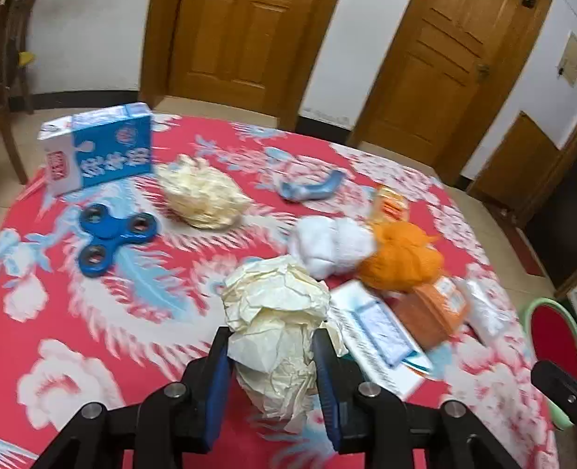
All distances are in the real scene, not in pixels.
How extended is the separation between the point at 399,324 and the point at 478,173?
7.764 feet

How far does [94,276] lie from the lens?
0.540 feet

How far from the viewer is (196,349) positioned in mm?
158

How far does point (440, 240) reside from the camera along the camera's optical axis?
0.326 metres

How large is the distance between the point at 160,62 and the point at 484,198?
2665mm

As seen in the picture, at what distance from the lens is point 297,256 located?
217 mm

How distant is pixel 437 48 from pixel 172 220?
207.7 cm

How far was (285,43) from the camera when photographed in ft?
4.854

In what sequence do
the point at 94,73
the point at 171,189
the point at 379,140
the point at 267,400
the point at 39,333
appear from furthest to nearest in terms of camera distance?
the point at 379,140, the point at 94,73, the point at 171,189, the point at 39,333, the point at 267,400

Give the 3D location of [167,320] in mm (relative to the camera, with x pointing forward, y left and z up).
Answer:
(165, 76, -53)

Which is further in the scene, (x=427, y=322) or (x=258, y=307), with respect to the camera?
(x=427, y=322)

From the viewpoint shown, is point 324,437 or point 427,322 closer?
point 324,437

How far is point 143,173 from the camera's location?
25.6cm

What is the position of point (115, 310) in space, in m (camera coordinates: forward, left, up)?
(0.157, 0.112, -0.047)

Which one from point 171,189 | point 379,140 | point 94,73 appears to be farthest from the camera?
point 379,140

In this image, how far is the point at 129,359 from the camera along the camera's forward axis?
5.47 inches

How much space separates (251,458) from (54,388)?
4.84 inches

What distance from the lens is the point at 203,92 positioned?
1.713m

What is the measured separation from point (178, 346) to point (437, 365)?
198 mm

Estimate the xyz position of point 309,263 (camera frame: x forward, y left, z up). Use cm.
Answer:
(20.4, -1.5, -2.0)

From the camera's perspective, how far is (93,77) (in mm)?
1290

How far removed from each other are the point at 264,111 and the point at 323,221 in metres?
1.797

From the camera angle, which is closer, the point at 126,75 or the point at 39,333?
the point at 39,333
